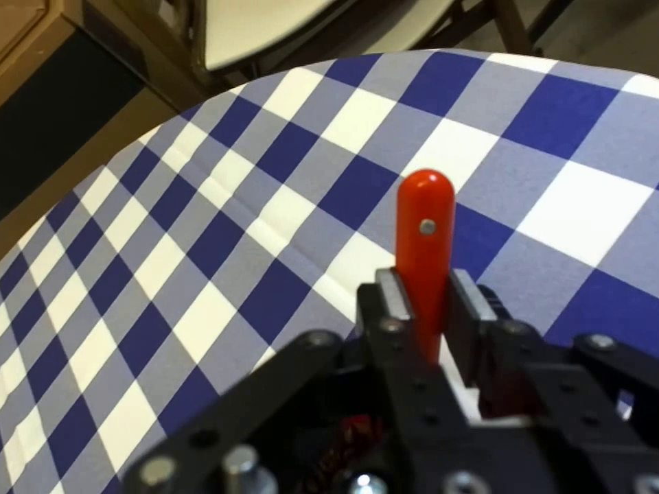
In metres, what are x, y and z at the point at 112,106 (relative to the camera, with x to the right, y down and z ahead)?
(-0.442, -0.287, 1.025)

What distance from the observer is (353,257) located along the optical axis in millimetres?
300

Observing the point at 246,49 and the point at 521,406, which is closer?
the point at 521,406

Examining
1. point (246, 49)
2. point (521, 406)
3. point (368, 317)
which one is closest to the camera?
point (521, 406)

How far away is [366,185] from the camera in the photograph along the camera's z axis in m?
0.318

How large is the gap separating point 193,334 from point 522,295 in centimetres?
21.9

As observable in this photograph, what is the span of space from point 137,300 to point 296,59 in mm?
677

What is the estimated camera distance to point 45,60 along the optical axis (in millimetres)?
928

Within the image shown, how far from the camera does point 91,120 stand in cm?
103.0

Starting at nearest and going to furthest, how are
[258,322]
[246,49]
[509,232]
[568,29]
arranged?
[509,232] → [258,322] → [246,49] → [568,29]

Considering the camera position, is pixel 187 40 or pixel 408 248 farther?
pixel 187 40

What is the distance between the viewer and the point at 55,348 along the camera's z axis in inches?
17.26

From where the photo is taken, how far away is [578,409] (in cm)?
9.3

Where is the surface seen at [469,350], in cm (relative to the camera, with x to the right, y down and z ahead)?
(3.9, 2.9, 14.0)

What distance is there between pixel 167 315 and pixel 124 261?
0.095 metres

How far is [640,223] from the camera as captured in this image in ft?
0.724

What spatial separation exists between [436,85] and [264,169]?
140mm

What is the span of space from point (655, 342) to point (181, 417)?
26.4 centimetres

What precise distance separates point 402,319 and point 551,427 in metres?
0.047

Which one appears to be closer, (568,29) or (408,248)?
(408,248)

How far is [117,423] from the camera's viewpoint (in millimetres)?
352

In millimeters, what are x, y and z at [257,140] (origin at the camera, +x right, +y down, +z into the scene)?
(-58, -85, 405)

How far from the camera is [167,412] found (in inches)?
12.98
